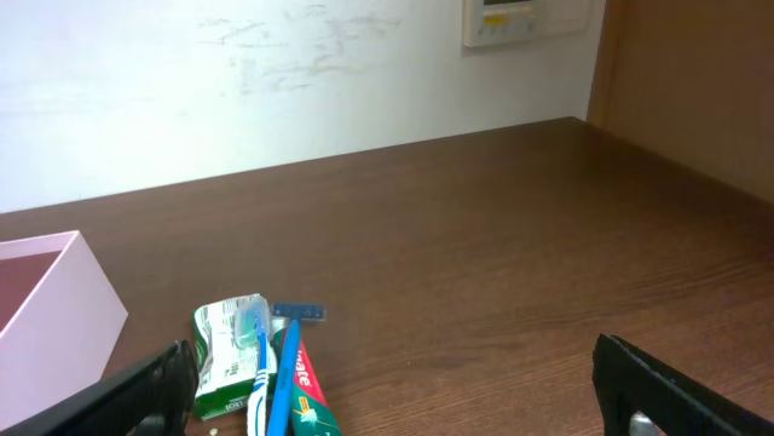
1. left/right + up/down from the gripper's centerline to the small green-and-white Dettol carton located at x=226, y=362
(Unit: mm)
108 left, 130 down
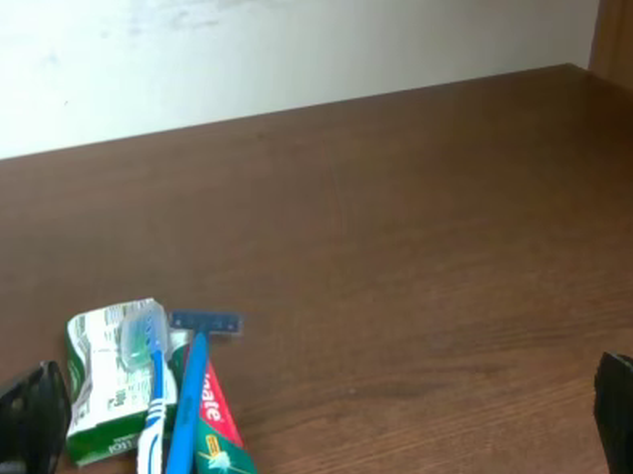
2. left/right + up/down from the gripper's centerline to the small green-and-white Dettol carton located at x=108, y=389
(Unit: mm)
108 left, 129 down
